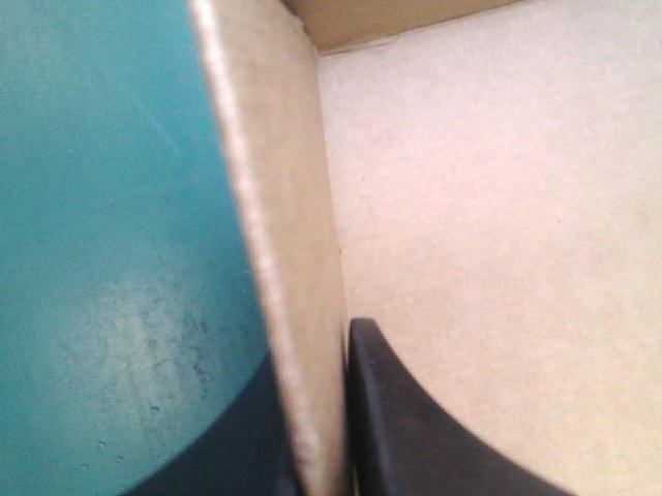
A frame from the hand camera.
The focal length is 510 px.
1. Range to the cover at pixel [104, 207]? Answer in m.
~0.225 m
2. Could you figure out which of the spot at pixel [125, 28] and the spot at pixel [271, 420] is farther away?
The spot at pixel [125, 28]
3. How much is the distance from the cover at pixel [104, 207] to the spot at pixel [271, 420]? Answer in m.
~0.177 m
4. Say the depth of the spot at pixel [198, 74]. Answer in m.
~0.219 m
